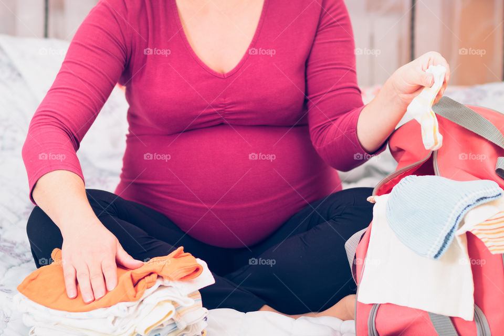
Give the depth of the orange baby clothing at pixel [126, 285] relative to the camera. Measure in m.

About 0.872 metres.

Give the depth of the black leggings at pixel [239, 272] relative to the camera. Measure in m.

About 1.158 metres.

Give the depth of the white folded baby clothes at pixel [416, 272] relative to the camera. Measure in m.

About 0.871 metres.

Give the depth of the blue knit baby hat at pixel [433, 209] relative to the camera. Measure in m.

About 0.827 metres.

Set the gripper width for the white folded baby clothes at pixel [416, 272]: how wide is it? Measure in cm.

My estimate is 16.3 centimetres.

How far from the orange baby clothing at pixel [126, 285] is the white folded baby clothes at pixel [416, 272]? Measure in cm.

Best guess: 40.2 centimetres.

